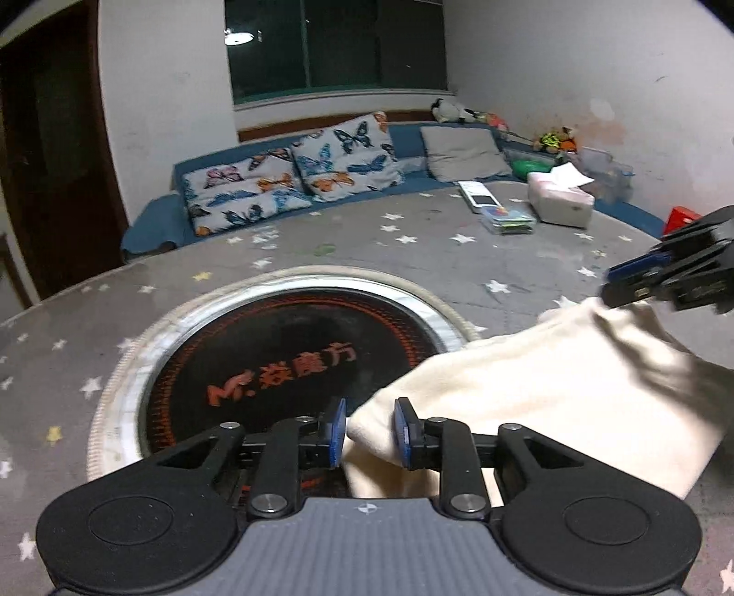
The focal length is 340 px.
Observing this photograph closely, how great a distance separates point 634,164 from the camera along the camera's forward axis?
1480 mm

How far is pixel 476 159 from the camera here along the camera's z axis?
81.35 inches

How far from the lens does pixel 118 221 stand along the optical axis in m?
1.599

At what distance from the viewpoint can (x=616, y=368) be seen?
0.583ft

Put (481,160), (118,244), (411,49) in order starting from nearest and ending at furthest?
(118,244)
(481,160)
(411,49)

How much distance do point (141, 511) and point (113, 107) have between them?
2.230 meters

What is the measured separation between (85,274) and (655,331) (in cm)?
277.4

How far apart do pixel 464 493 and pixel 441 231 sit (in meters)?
0.404

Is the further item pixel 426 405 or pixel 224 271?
pixel 224 271

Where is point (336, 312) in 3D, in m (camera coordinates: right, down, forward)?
(-0.028, -0.009, 0.301)

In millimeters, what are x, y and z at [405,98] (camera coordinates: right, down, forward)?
(303, -1868, 2402)

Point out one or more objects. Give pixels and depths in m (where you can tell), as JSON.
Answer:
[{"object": "cream cloth", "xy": [551, 381], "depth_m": 0.177}, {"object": "round black hotplate", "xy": [285, 362], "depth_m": 0.252}, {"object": "white phone", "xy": [480, 200]}, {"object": "blue sofa", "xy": [158, 222], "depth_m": 1.140}, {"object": "tissue box", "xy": [560, 202], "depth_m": 0.428}, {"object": "grey star-patterned table", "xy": [413, 257], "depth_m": 0.372}]

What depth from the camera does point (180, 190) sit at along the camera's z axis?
1557mm

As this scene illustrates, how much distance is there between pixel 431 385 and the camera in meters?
0.178

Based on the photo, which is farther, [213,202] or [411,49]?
[411,49]

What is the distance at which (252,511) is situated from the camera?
0.057 metres

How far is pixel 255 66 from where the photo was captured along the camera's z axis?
1.987 meters

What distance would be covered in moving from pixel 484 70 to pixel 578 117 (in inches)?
40.66
